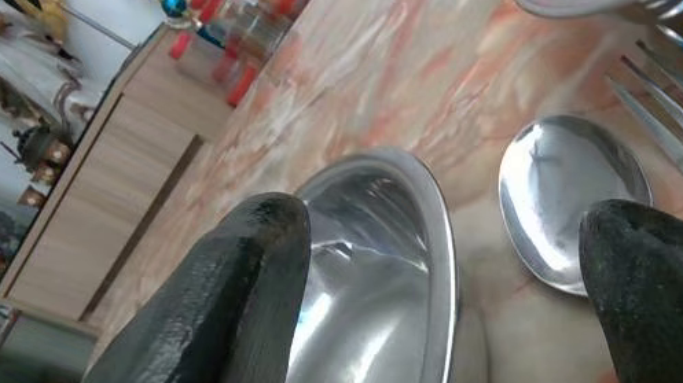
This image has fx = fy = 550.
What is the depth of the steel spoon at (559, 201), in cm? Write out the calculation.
True size ~ 4.2 cm
Edges: (520, 257), (609, 134)
Size in the image = sqrt((609 - 520)**2 + (257 - 134)**2) = 152 px
Distance = focal length * true size / size in the image = 550 * 4.2 / 152 = 15.2 cm
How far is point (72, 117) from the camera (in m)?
1.320
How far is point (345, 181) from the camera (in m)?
0.189
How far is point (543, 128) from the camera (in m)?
0.160
